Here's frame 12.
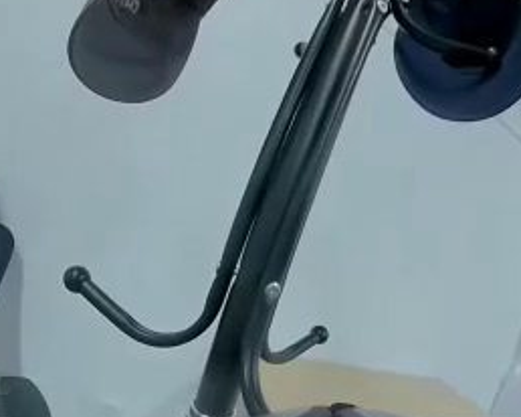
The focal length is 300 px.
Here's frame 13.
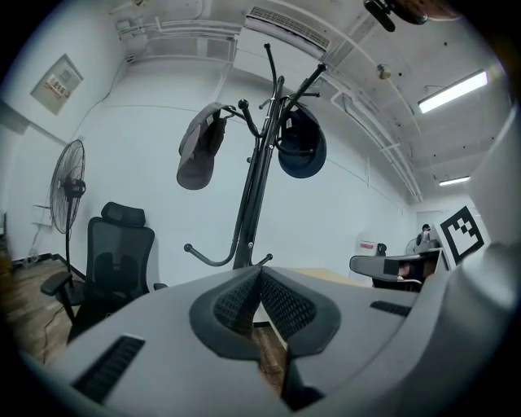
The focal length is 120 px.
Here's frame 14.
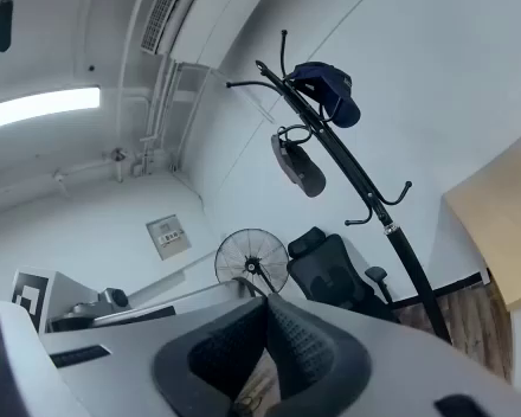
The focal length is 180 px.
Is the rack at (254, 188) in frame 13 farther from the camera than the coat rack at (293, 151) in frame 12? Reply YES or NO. YES.
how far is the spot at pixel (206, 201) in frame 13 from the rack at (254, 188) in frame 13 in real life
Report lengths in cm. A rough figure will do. 88
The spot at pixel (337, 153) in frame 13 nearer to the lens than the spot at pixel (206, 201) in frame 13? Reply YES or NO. NO.
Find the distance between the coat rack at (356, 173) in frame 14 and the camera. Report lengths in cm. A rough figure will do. 50
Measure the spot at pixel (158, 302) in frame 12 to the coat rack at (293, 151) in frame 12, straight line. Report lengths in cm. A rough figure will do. 95
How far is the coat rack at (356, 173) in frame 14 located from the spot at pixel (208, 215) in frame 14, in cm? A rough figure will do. 262
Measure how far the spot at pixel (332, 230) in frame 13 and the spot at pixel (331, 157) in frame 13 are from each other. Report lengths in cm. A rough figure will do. 99
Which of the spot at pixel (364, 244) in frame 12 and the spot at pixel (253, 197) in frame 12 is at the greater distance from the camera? spot at pixel (364, 244) in frame 12
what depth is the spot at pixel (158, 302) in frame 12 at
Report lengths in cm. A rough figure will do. 102
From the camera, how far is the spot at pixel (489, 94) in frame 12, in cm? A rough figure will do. 23
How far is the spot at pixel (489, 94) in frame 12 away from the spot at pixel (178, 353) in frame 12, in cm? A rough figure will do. 114
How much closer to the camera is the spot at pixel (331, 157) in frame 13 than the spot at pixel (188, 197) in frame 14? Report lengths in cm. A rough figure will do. 129
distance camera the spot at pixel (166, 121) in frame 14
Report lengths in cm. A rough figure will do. 210
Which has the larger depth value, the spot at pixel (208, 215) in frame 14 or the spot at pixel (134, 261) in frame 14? spot at pixel (208, 215) in frame 14
